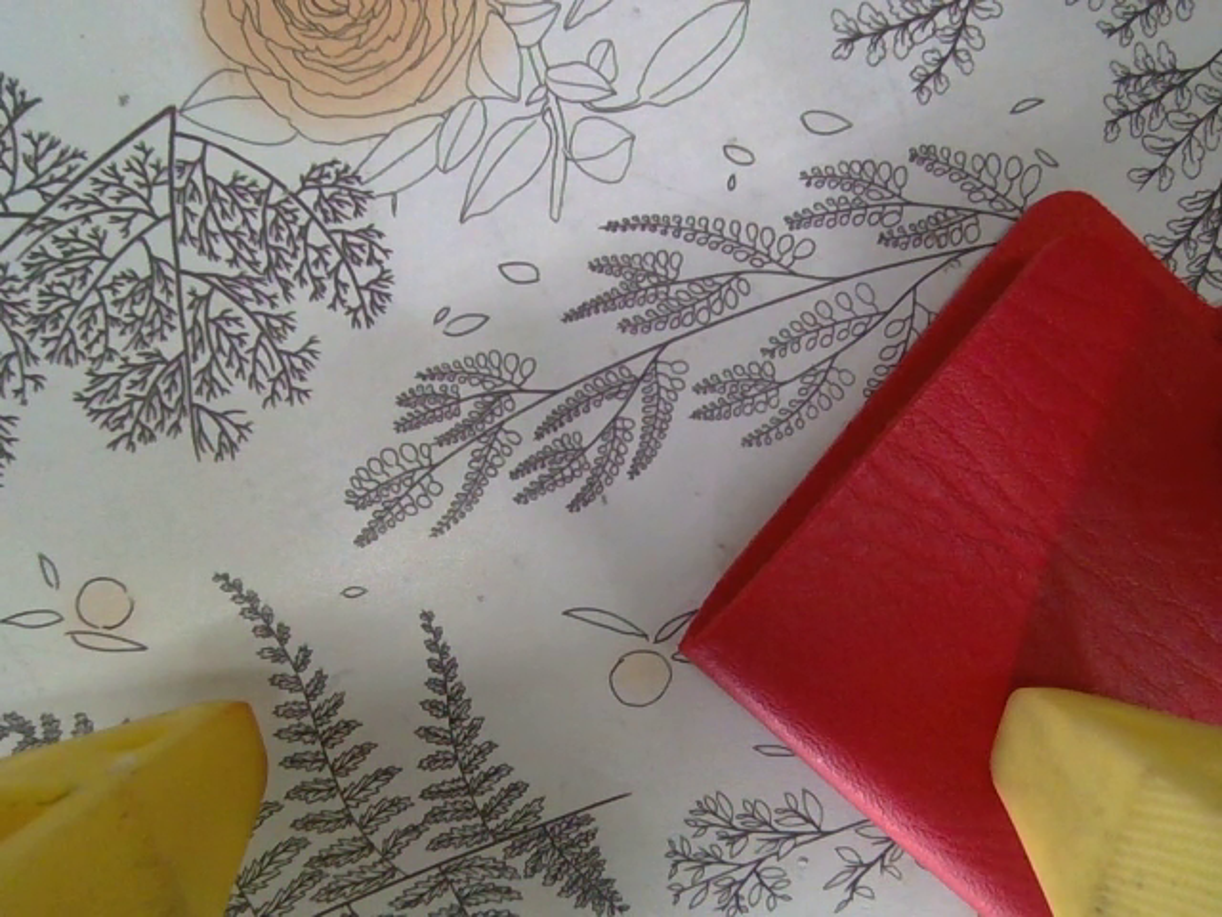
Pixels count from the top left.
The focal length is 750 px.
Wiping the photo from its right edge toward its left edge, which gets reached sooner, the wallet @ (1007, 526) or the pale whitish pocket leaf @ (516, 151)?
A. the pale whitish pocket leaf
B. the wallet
B
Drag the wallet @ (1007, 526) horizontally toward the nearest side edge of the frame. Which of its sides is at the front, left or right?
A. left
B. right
B
